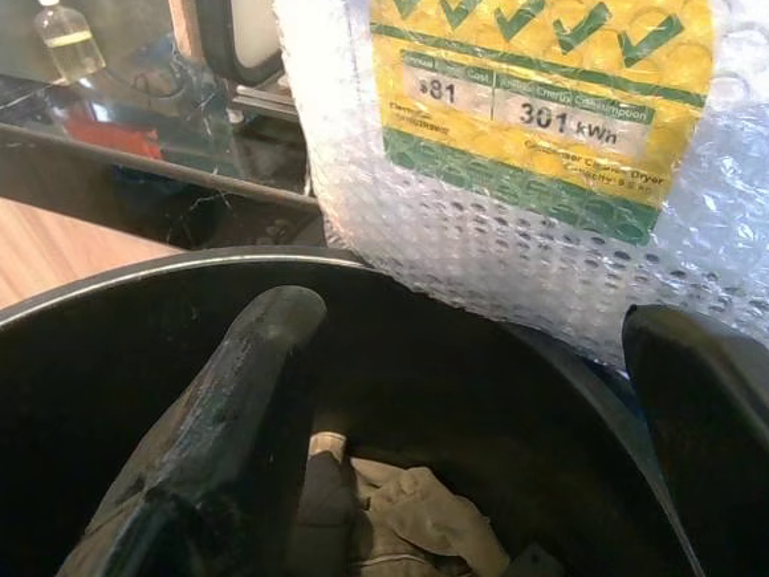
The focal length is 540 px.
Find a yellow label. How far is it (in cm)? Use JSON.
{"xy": [544, 66], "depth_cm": 12.8}
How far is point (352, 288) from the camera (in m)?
0.243
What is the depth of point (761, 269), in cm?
13.8
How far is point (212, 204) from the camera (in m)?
0.414
